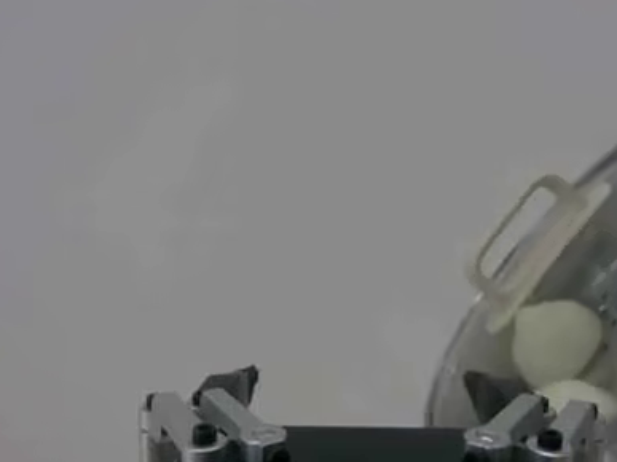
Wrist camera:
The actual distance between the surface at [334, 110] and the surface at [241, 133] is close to 11 cm.
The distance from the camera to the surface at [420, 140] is 63 cm.
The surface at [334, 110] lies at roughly 62 cm from the camera.
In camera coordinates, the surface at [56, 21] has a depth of 62 cm.
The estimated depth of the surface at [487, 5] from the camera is 64 cm.
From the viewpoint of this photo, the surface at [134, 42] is 62 cm away.
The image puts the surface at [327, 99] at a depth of 62 cm.
